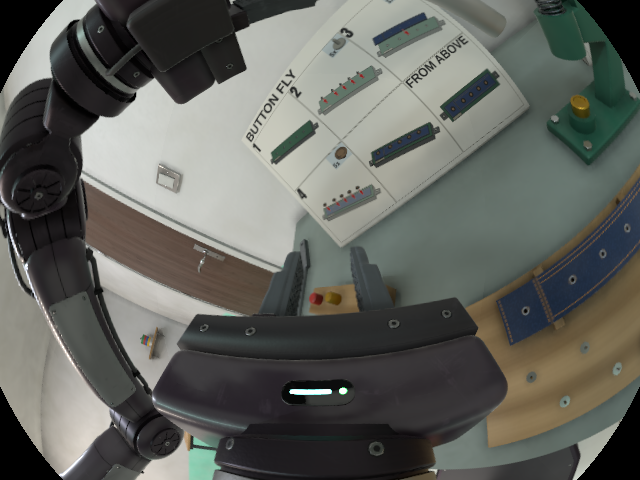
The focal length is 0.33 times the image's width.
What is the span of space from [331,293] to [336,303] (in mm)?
17

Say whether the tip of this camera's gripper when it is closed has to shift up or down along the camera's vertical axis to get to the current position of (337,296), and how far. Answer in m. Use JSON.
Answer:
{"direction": "down", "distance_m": 0.062}

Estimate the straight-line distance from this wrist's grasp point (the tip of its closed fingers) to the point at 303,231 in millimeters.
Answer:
445

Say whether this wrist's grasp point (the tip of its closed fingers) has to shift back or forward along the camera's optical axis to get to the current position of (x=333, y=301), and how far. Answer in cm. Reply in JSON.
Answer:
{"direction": "forward", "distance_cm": 11.8}

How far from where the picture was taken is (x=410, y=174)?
289mm

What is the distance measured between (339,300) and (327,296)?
18 millimetres

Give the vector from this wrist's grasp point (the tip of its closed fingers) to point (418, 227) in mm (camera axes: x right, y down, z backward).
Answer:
(135, -34, -115)

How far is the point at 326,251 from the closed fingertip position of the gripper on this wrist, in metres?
0.29

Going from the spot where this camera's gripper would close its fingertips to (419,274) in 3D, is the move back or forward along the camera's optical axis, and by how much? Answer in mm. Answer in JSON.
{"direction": "forward", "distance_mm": 84}

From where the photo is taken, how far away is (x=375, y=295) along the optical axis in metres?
0.10

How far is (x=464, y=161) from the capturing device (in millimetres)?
242

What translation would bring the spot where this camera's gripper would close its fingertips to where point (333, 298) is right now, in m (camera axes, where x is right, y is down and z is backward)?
(0.013, 0.064, -0.117)

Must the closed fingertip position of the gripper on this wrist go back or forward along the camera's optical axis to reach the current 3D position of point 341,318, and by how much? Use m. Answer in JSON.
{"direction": "back", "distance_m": 0.091}

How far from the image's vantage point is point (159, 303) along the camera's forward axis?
158.8cm

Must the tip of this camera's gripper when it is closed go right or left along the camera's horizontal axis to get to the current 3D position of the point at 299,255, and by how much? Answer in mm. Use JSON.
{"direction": "left", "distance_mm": 20}

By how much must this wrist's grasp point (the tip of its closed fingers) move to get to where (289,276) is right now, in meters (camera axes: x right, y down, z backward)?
(-0.024, 0.007, 0.036)

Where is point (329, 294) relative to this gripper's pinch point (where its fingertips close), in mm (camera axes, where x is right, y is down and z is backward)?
(8, 59, -123)

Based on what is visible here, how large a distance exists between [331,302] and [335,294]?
12 mm

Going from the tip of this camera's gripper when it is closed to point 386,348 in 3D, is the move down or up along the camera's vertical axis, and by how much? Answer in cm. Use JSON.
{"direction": "down", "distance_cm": 1.7}

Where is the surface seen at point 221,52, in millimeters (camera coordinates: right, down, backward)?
(-52, -99, -72)
